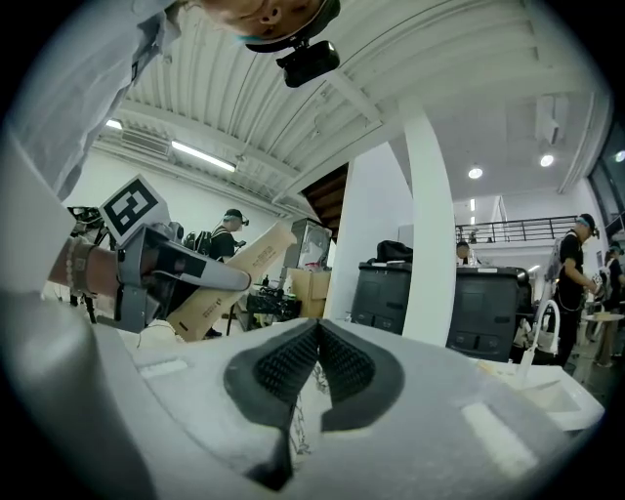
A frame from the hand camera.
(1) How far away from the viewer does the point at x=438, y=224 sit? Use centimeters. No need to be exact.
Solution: 64
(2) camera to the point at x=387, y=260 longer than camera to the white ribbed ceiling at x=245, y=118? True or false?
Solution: False
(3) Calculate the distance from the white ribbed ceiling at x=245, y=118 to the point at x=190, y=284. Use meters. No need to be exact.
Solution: 2.50
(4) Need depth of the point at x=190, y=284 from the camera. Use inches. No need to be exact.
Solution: 5
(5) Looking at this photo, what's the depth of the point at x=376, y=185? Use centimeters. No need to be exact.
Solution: 206
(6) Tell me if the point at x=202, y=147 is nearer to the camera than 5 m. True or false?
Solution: True
